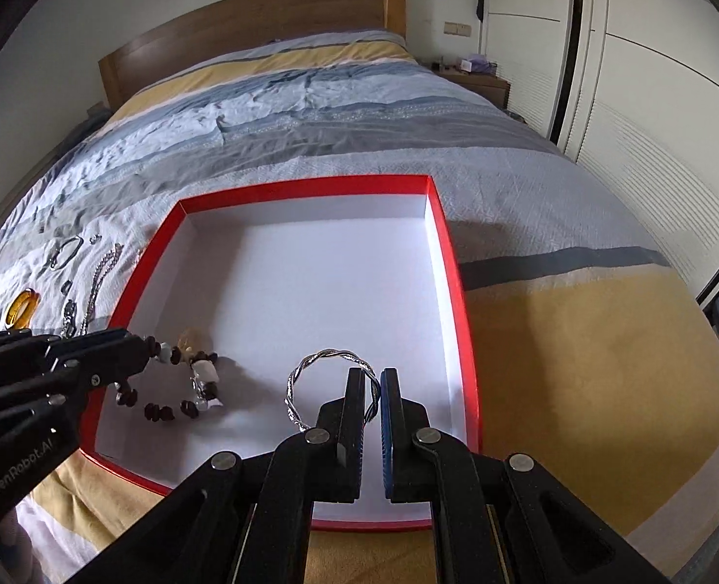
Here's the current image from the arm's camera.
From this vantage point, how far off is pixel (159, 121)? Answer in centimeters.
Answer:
66.2 cm
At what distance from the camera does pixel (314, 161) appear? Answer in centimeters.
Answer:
29.3 cm
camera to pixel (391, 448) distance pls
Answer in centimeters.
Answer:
7.4 cm
